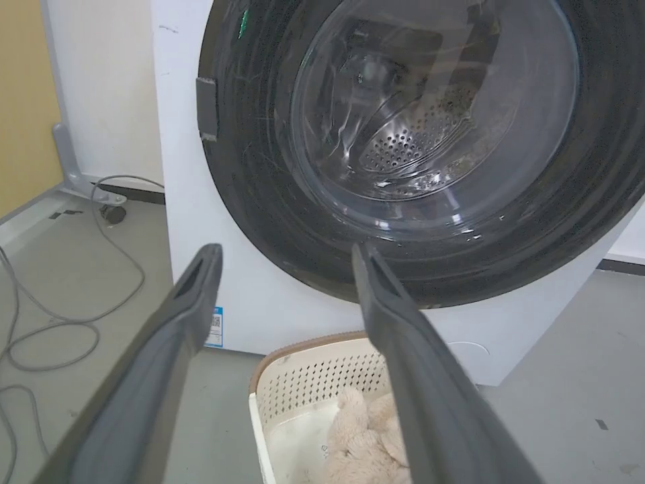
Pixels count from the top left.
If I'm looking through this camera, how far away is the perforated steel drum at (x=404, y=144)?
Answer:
Roughly 0.428 m
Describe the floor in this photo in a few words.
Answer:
Smooth grey floor with some dark marks
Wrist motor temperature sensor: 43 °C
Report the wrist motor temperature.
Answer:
The wrist motor temperature is 43 °C.
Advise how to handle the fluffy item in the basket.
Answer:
Grip it gently around its soft body and lift it clear of the basket's rim.
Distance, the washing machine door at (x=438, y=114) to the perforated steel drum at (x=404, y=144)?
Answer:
Roughly 0.052 m
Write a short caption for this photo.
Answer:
Gripper facing a front-loading washing machine
